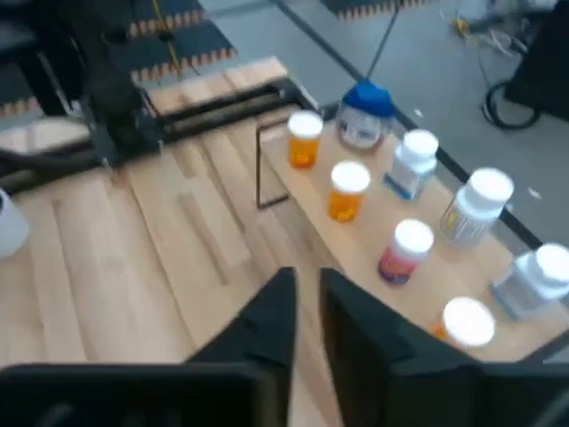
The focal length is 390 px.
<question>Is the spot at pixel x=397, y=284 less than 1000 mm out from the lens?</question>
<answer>Yes.</answer>
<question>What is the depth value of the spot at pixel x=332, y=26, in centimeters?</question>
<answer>273.0 cm.</answer>
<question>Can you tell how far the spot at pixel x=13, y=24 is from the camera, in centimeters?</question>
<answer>89.6 cm.</answer>
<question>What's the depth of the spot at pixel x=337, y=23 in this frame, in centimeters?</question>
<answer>276.6 cm.</answer>
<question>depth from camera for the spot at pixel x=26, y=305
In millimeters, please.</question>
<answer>553 mm.</answer>
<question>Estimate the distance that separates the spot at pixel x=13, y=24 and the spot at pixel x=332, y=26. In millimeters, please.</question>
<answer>2256 mm.</answer>
